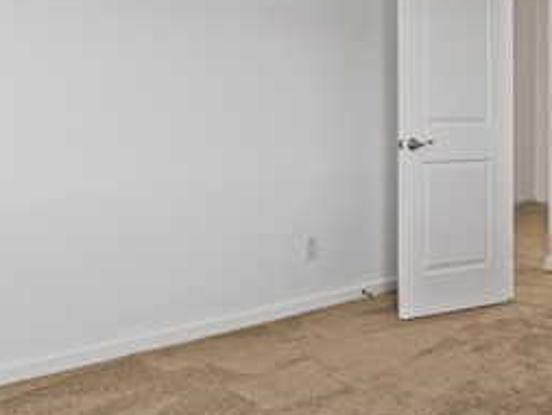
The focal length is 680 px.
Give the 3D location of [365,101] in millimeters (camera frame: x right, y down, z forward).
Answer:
(507, -628, 3973)

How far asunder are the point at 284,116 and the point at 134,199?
3.24 feet

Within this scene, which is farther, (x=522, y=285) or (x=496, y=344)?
(x=522, y=285)

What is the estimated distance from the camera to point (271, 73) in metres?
3.48

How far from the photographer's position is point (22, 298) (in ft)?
8.92

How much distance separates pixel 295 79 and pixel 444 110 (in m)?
0.83

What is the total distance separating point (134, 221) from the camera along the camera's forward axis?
302 centimetres

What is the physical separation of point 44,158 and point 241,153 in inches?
40.9

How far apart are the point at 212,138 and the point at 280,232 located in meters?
0.67

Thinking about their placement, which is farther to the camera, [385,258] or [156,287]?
[385,258]

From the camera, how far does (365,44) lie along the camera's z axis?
12.9ft

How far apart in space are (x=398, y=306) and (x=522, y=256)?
203cm

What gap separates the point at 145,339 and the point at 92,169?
2.69 feet

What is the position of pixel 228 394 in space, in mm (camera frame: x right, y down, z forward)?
(-197, 701, 2696)

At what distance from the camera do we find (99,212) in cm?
290

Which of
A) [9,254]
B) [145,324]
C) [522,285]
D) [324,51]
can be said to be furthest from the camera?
[522,285]

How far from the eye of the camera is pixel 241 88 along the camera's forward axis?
11.0 feet

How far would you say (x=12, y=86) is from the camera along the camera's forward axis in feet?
8.44

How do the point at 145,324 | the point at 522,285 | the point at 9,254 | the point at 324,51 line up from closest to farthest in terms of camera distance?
the point at 9,254 < the point at 145,324 < the point at 324,51 < the point at 522,285

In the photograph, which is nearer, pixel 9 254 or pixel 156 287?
pixel 9 254

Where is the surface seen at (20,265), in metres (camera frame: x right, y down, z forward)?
(-1.04, 0.23, 2.69)

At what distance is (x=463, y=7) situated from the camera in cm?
376

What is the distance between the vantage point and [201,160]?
127 inches
